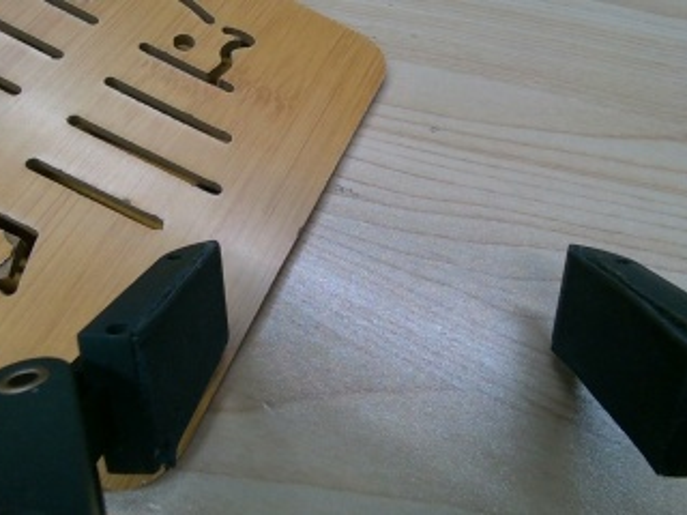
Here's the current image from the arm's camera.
Query: Which is closer: pixel [436, 417], pixel [230, 172]?
Result: pixel [436, 417]
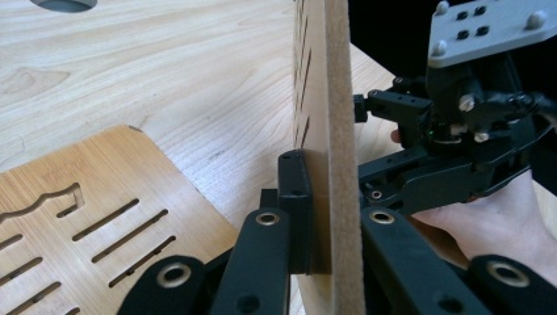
Query: Which is closer: pixel [246, 120], pixel [405, 112]?
Result: pixel [405, 112]
